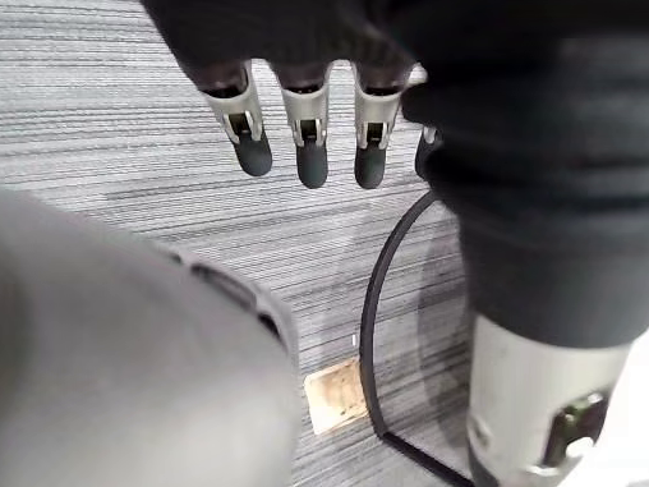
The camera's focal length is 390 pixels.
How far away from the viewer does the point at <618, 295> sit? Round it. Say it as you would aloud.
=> six centimetres
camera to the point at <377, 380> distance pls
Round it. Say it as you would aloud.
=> seventy-one centimetres
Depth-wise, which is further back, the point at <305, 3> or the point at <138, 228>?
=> the point at <138, 228>
